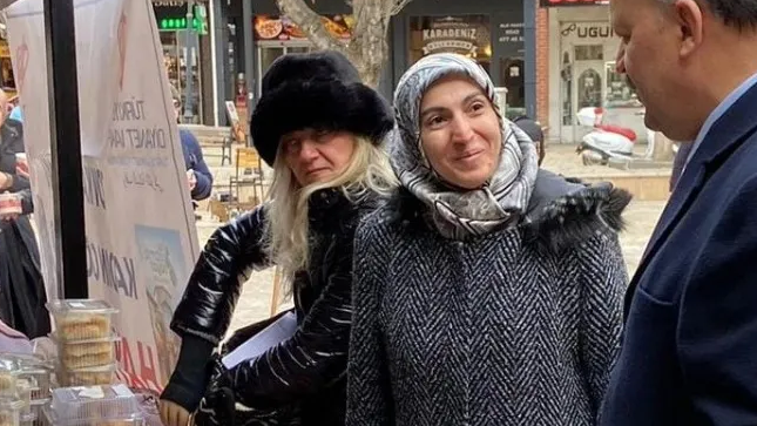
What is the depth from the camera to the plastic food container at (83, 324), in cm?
392.2
